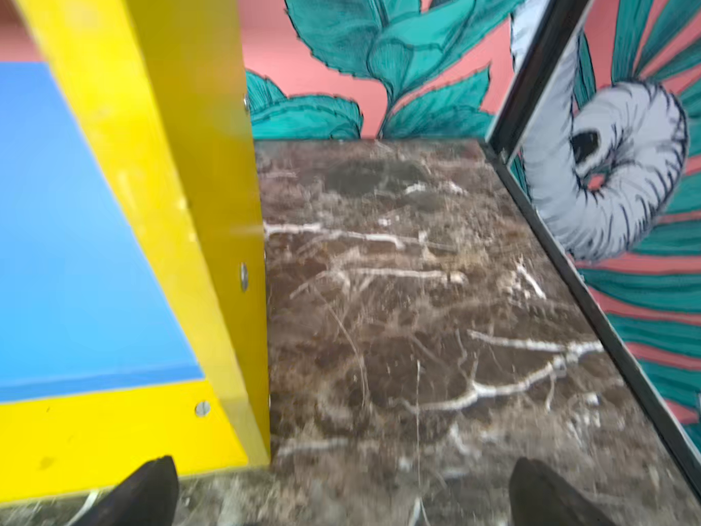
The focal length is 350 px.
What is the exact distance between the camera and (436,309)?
0.31 metres

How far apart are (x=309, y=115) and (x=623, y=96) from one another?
1.136 ft

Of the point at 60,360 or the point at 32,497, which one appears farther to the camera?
the point at 32,497

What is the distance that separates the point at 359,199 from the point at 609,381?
0.899ft

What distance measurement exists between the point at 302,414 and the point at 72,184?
183 mm

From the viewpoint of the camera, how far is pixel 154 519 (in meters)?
0.08

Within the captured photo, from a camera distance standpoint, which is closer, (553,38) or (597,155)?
(597,155)

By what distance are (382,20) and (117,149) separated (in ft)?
1.44

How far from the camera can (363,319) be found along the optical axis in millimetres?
293

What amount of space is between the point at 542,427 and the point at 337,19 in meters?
0.43

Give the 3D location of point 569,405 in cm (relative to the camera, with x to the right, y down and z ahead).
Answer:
(16.7, 10.3, 26.4)

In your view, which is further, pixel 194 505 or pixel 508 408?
pixel 508 408

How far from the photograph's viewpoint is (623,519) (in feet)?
0.72

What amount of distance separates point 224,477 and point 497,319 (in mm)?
243

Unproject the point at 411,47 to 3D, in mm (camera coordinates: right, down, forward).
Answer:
(73, -244, 437)

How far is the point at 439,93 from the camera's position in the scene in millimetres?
480

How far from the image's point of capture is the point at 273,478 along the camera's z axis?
0.21 meters

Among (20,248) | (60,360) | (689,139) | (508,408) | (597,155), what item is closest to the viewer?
(60,360)

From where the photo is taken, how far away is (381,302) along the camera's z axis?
12.05 inches

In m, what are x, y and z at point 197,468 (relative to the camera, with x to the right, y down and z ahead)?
(-0.093, 0.117, 0.203)

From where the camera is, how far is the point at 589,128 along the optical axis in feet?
1.32

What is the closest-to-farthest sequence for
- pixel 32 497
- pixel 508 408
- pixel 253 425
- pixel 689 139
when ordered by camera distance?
pixel 253 425
pixel 32 497
pixel 508 408
pixel 689 139

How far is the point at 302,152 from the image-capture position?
1.417ft
